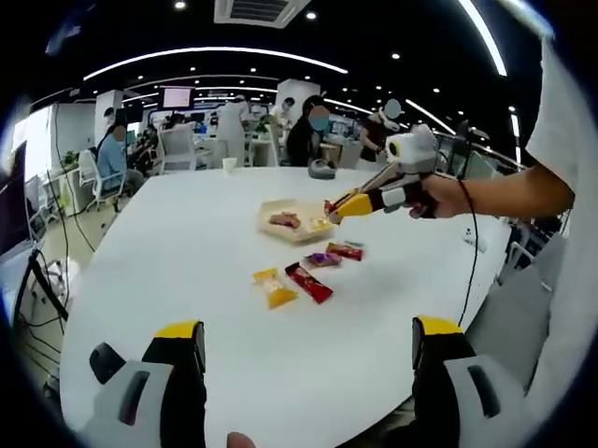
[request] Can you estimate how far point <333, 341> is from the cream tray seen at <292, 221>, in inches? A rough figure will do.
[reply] 13 inches.
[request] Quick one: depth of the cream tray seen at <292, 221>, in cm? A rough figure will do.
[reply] 53 centimeters.
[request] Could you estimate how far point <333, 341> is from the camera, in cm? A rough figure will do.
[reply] 26 centimeters.
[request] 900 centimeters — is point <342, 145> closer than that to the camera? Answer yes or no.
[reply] Yes.
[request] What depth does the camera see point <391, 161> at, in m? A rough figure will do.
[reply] 0.29 meters.
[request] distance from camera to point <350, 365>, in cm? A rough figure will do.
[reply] 22 centimeters.
